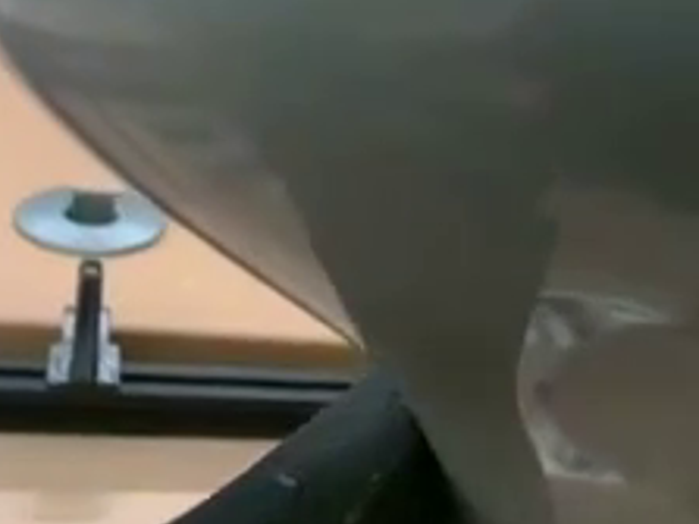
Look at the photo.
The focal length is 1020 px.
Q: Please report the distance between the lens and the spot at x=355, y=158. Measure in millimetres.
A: 56 mm
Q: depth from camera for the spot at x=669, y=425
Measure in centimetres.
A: 6.4 cm
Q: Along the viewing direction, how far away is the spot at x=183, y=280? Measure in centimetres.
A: 52.7 cm
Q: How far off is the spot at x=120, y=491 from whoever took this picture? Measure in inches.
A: 15.2 in
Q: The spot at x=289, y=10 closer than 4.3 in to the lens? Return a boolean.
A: true
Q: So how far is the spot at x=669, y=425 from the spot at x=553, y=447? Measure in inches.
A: 0.3 in
